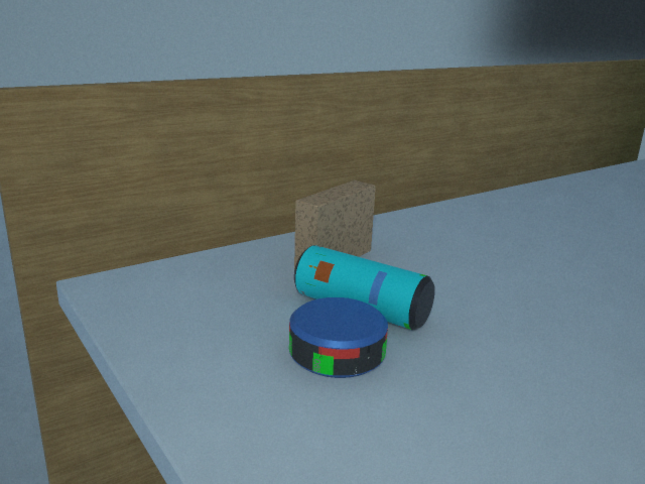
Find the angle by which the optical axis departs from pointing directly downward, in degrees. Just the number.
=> 68
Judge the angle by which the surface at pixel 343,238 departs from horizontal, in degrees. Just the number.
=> 90
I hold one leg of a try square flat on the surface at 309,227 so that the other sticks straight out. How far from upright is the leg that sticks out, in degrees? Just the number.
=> 90
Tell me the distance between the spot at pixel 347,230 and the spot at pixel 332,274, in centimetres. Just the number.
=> 11.9
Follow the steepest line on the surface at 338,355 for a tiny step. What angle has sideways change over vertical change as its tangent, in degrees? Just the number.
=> 0
